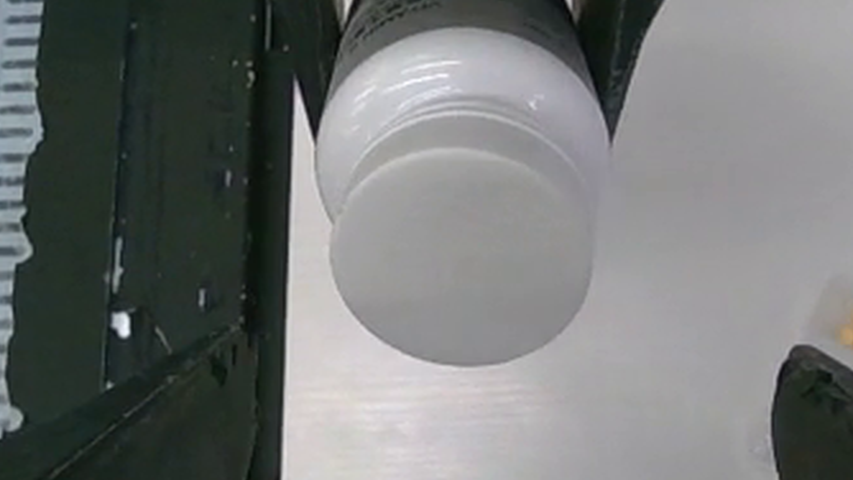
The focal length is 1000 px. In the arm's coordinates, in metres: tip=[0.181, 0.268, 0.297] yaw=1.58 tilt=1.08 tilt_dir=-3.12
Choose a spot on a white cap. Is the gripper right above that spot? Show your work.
White cap: pixel (463, 236)
Going straight down, the gripper lands at: (510, 365)
Offset right in the image: about -0.006 m
Offset up in the image: about 0.018 m
Image right, in the arm's axes = (cos(yaw), sin(yaw)) = (cos(1.58), sin(1.58)) = (-0.009, 1.000)
Image up, in the arm's axes = (-sin(yaw), cos(yaw)) = (-1.000, -0.009)
Move = offset right * image right + offset up * image up = -0.006 * (-0.009, 1.000) + 0.018 * (-1.000, -0.009) = (-0.018, -0.006) m
New position = tip + move = (0.181, 0.268) + (-0.018, -0.006) = (0.163, 0.262) m
Distance to move = sqrt((-0.018)^2 + (-0.006)^2) = 0.019 m
Lined up (within 0.02 m)? 0.019 < 0.02, so yes
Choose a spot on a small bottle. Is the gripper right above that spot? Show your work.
Small bottle: pixel (463, 134)
Going straight down, the gripper lands at: (510, 365)
Offset right in the image: about -0.006 m
Offset up in the image: about 0.032 m
Image right, in the arm's axes = (cos(yaw), sin(yaw)) = (cos(1.58), sin(1.58)) = (-0.009, 1.000)
Image up, in the arm's axes = (-sin(yaw), cos(yaw)) = (-1.000, -0.009)
Move = offset right * image right + offset up * image up = -0.006 * (-0.009, 1.000) + 0.032 * (-1.000, -0.009) = (-0.032, -0.006) m
New position = tip + move = (0.181, 0.268) + (-0.032, -0.006) = (0.149, 0.262) m
Distance to move = sqrt((-0.032)^2 + (-0.006)^2) = 0.033 m
Lined up (within 0.02 m)? 0.033 >= 0.02, so no
